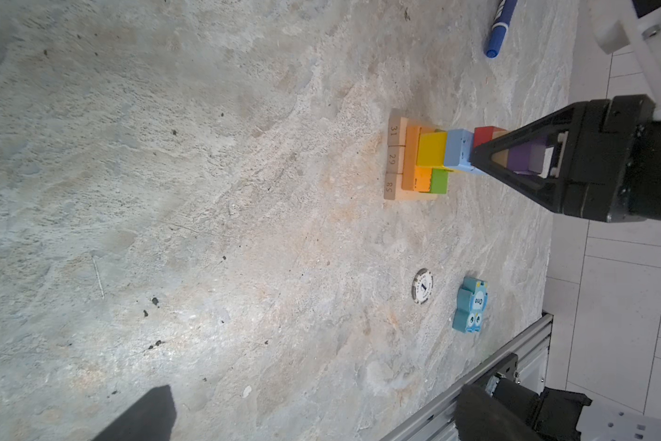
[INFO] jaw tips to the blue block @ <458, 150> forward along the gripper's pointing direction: 8 inches.
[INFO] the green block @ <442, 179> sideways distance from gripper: Right by 5 inches.
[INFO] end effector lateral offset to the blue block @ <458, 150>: Right by 5 inches.
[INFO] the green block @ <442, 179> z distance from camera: 13 inches.
